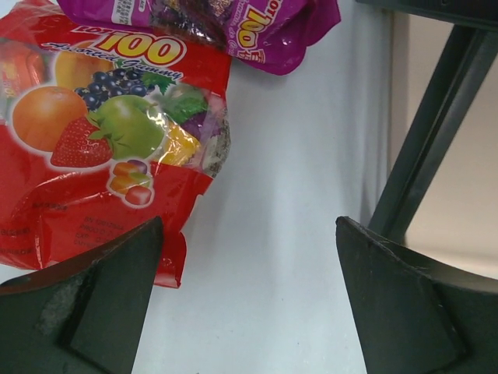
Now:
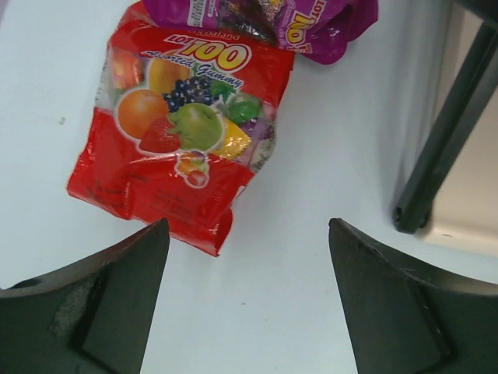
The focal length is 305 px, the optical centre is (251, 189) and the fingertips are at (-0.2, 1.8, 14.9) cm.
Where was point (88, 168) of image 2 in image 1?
out of view
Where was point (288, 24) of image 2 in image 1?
[239, 22]
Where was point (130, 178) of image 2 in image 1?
[41, 209]
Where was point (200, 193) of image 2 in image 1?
[146, 213]
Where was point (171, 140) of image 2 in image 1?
[97, 148]
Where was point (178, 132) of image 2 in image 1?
[106, 136]
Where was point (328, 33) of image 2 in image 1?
[281, 42]
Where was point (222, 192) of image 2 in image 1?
[175, 206]
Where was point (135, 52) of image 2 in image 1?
[32, 43]
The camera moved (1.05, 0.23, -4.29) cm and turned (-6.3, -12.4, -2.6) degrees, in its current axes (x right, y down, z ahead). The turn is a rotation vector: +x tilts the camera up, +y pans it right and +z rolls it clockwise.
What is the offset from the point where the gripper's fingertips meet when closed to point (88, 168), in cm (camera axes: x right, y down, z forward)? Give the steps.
Match in image 1: out of view, so can't triangulate
Depth by eye ≈ 21.8 cm
Right of the camera = (x - centre x) × depth / focal length = (88 - 251) × 21.8 / 305 = -11.7 cm
Down from the camera = (y - centre y) × depth / focal length = (168 - 189) × 21.8 / 305 = -1.5 cm
From the fingertips = (right, down, depth) - fingertips = (-11.7, -1.5, 21.8) - (-0.2, 1.8, 14.9) = (-11.5, -3.3, 6.9) cm
Would closing now pinch that exact spot? no
